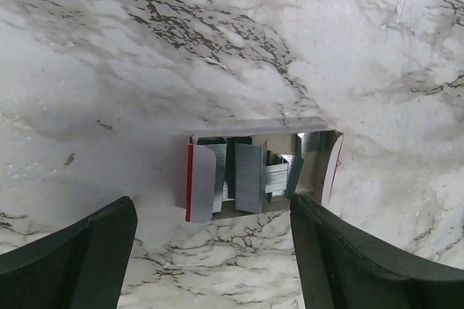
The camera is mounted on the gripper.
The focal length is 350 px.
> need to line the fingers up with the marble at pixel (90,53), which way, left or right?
left
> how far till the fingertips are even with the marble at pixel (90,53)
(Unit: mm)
roughly 27 mm
